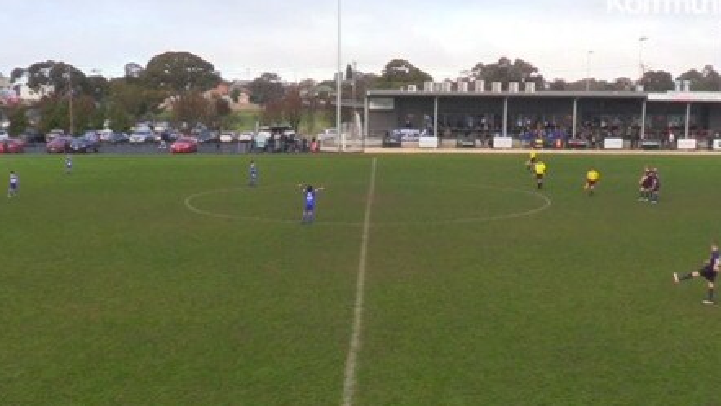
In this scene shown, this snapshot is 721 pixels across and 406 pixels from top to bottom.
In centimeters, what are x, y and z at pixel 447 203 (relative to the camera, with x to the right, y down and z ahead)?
(413, 1, 3612)

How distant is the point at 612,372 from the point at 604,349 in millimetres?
1235

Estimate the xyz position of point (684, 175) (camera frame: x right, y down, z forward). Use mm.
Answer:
(21885, -1864, 51596)

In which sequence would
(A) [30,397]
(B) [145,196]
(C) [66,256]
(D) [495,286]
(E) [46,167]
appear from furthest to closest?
(E) [46,167], (B) [145,196], (C) [66,256], (D) [495,286], (A) [30,397]

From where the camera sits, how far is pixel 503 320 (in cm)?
1622

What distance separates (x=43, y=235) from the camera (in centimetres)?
2737

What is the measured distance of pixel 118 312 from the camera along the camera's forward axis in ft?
56.2

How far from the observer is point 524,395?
39.8 feet

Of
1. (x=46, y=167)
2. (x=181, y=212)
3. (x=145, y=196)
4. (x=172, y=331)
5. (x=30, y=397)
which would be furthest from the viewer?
(x=46, y=167)

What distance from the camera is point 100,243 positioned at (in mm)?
25705

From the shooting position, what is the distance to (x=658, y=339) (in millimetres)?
15015

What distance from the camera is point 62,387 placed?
41.4 feet

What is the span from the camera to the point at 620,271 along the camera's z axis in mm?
21110

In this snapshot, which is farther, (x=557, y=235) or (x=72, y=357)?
(x=557, y=235)

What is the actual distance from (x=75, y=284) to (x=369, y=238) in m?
10.1

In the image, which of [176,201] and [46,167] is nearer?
[176,201]

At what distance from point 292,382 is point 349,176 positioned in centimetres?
3645

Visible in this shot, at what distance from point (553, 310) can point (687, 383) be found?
15.0 ft

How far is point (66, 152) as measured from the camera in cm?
7438

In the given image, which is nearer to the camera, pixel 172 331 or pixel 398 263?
pixel 172 331

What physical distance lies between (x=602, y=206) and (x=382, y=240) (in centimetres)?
1398

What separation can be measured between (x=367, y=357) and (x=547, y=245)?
12770 millimetres

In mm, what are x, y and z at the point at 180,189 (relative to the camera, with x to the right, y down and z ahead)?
(-9902, -706, 42129)
